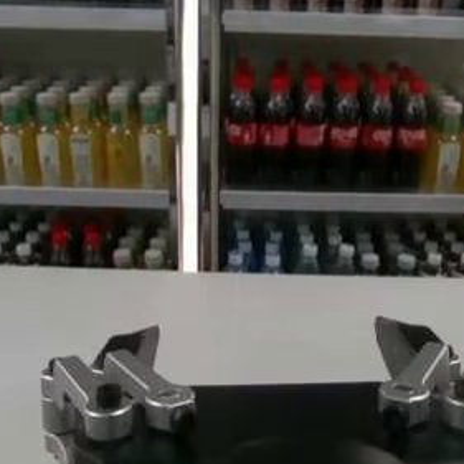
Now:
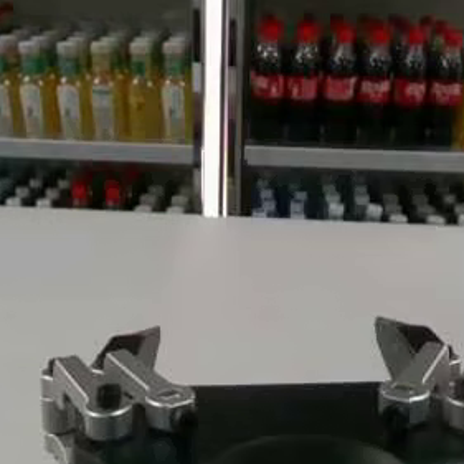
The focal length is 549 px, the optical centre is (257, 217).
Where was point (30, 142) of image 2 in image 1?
[10, 189]
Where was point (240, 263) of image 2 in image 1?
[208, 321]
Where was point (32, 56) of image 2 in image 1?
[12, 107]
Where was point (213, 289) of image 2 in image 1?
[182, 349]
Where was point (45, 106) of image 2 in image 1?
[25, 154]
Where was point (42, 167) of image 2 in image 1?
[22, 211]
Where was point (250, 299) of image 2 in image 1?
[216, 358]
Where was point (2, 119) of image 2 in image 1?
out of view
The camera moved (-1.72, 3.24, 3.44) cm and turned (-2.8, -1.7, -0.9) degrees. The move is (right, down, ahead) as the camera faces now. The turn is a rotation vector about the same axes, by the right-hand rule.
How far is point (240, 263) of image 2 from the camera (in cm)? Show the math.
Same point in image 1: (208, 321)
Lens distortion: small
Corrected for the turn = (208, 321) rotated by (2.8, 1.7, 0.9) degrees = (223, 293)
Shift in y = 293 - 263 = 30 px
Pixels from centre = 293 - 217 = 76 px
Depth = (focal length · move down - pixels from centre · move ahead) / shift = (549 · 3.24 - 76 · 3.44) / 30 = (1778.76 - 261.44) / 30 = 1517.32 / 30 = 50.6 cm
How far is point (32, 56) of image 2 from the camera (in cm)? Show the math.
Same point in image 1: (12, 107)
Lens distortion: small
Corrected for the turn = (12, 107) rotated by (2.8, 1.7, 0.9) degrees = (31, 77)
Shift in y = 77 - 56 = 21 px
Pixels from centre = 77 - 217 = -140 px
Depth = (focal length · move down - pixels from centre · move ahead) / shift = (549 · 3.24 - (-140) · 3.44) / 21 = (1778.76 - (-481.6)) / 21 = 2260.36 / 21 = 107.6 cm
